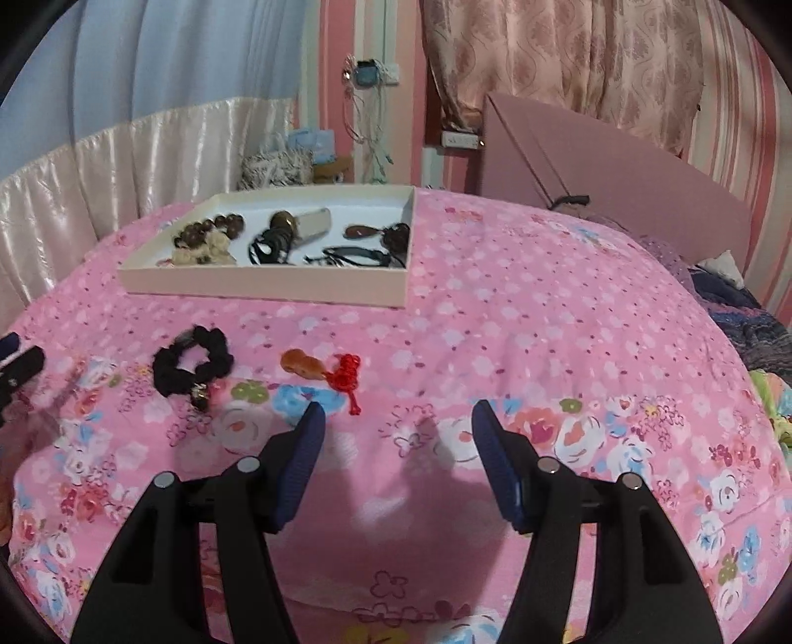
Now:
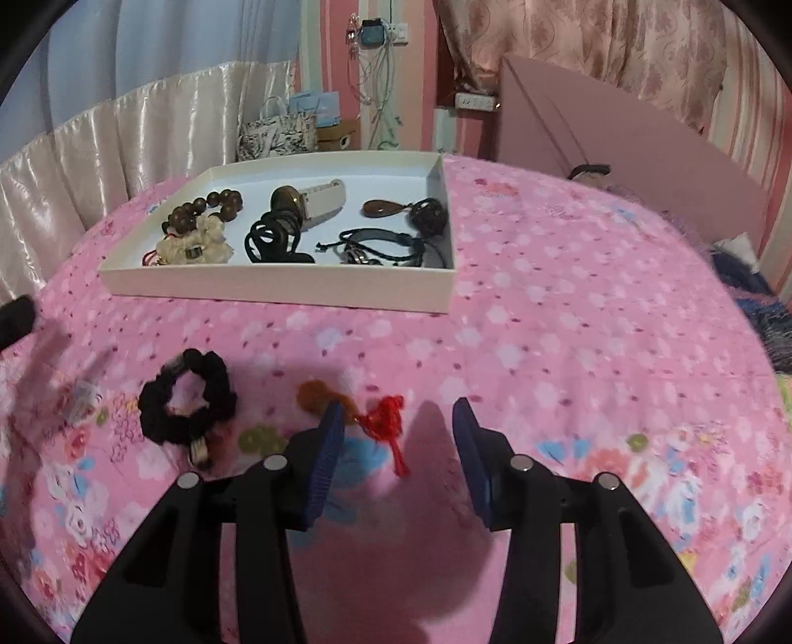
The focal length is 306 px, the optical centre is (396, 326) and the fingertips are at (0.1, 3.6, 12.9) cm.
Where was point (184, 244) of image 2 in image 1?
[195, 254]
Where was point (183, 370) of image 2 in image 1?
[192, 343]
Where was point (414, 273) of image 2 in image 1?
[374, 272]
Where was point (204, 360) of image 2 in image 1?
[209, 336]
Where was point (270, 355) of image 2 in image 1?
[261, 334]
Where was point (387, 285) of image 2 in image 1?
[356, 284]
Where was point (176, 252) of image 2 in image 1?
[189, 258]
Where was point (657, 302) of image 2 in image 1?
[603, 300]
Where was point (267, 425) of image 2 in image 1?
[255, 380]
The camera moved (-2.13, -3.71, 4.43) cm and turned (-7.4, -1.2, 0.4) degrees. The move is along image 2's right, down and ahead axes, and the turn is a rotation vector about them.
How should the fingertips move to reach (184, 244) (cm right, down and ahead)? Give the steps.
Same point in image 1: (195, 254)
Lens distortion: large, but it has little effect on this depth
Corrected for the turn = (195, 254) rotated by (7.4, 1.2, -0.4) degrees = (196, 214)
Parallax in y = 214 - 244 = -30 px
Pixels from centre = 214 - 326 = -112 px
Depth = (focal length * move down - pixels from centre * move ahead) / parallax = (306 * (-3.71) - (-112) * 4.43) / (-30) = (-1135.26 - (-496.16)) / (-30) = -639.1 / (-30) = 21.3 cm
Right of the camera: about -18.6 cm
Down from the camera: about -7.1 cm
Offset = (right, down, depth) - fingertips = (-18.6, -7.1, 21.3) - (0.1, 3.6, 12.9) = (-18.7, -10.7, 8.4) cm
Between the fingers? no
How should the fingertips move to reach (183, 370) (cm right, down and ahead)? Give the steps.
Same point in image 1: (192, 343)
Lens distortion: too large to triangulate
Depth by eye: about 14.8 cm
Right of the camera: about -12.6 cm
Down from the camera: about 2.6 cm
Offset = (right, down, depth) - fingertips = (-12.6, 2.6, 14.8) - (0.1, 3.6, 12.9) = (-12.7, -1.0, 1.9) cm
Between the fingers? no
